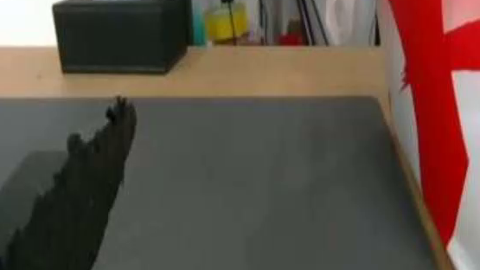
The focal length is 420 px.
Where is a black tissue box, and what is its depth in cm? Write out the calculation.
Position in the image: (105, 35)
Edge pixels: (56, 32), (186, 32)
Size in pixels = 186 - 56 = 130 px
True size ≈ 22.2 cm
Distance = focal length * true size / size in pixels = 420 * 22.2 / 130 = 71.7 cm
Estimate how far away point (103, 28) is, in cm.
71.6
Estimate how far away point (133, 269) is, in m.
0.355
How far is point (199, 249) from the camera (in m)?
0.371
